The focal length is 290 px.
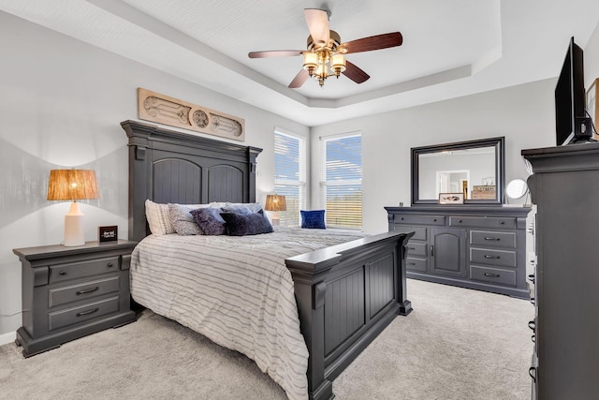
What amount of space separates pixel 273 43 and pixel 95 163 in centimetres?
216

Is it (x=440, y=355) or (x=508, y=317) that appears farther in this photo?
(x=508, y=317)

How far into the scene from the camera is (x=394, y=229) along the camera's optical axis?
4340 millimetres

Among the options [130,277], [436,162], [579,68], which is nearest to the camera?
[579,68]

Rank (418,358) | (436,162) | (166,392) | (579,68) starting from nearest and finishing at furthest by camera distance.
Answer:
(579,68) < (166,392) < (418,358) < (436,162)

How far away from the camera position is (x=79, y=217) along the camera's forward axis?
242 cm

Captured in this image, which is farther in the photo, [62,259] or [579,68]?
[62,259]

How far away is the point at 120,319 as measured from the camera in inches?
101

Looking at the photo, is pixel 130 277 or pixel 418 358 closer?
pixel 418 358

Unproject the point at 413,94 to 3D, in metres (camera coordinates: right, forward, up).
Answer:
(1.60, 4.11, 1.49)

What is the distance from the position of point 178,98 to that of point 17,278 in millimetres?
2331

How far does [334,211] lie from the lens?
5.60 meters

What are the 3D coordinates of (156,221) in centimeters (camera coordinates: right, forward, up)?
(-145, 296, -22)

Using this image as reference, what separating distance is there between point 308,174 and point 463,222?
291cm

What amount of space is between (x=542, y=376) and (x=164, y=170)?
342cm

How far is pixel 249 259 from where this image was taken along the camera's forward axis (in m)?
1.87

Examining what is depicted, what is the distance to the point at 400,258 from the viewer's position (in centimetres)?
284

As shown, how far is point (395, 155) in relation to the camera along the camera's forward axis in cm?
479

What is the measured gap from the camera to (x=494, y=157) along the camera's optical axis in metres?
3.89

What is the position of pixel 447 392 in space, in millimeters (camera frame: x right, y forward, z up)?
(847, 1670, -1096)

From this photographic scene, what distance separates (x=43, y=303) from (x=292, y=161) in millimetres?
4021

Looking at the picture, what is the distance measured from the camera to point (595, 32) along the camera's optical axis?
8.27 ft

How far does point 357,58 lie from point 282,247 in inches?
101
